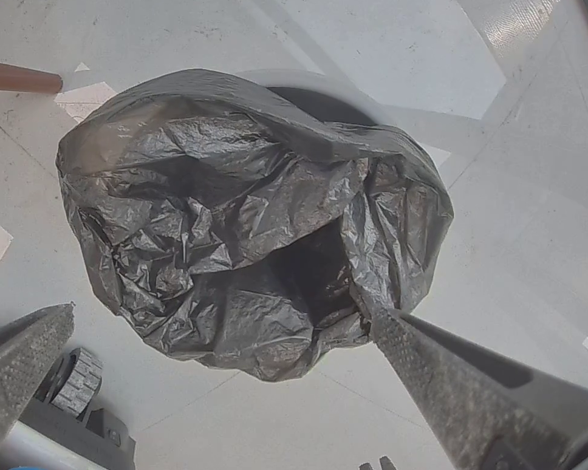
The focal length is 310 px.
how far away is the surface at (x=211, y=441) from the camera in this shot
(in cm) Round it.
74 cm.

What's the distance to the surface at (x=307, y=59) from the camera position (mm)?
380 mm.

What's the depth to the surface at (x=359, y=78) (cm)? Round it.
41 cm.

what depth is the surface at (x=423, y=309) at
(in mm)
652 mm.

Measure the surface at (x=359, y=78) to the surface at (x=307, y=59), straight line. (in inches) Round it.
3 in.

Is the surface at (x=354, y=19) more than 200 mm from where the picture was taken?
Yep.

